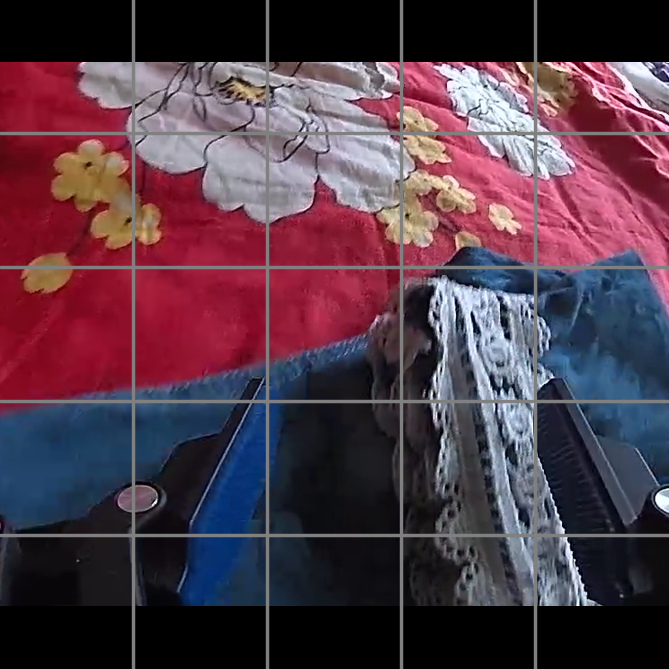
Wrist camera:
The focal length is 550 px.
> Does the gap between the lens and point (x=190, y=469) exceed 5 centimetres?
yes
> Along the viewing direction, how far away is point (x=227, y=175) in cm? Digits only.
20.3
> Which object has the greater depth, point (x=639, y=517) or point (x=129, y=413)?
point (x=129, y=413)
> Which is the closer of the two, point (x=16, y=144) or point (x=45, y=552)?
point (x=45, y=552)
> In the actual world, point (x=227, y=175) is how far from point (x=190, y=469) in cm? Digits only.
14.1
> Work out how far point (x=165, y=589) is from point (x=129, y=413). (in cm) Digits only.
6.4
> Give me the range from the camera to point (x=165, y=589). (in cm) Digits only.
6.9
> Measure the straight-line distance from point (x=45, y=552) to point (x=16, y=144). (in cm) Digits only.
15.3
